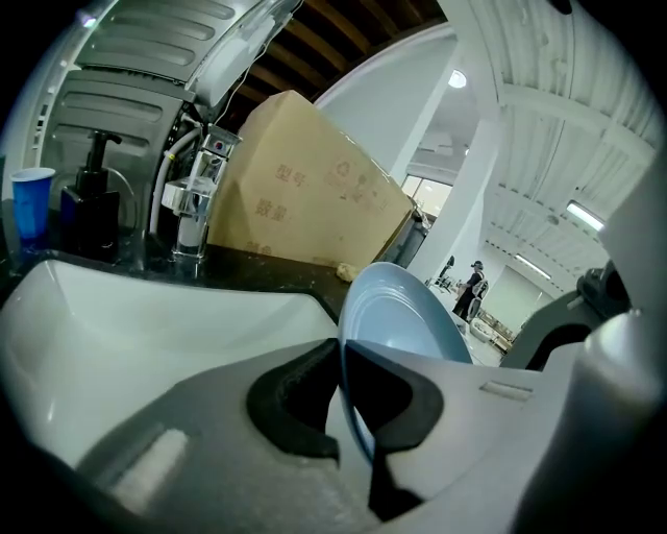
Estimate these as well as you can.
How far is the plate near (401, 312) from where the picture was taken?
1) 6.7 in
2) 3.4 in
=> 1
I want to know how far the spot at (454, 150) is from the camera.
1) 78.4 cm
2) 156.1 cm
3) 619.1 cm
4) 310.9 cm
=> 4
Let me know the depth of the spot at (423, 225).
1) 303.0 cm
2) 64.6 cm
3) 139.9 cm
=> 3
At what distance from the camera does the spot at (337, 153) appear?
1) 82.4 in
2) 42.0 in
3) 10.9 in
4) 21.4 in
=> 3
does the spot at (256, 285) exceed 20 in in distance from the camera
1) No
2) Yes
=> 1
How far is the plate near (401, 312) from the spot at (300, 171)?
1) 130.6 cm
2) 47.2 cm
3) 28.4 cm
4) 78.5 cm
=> 3
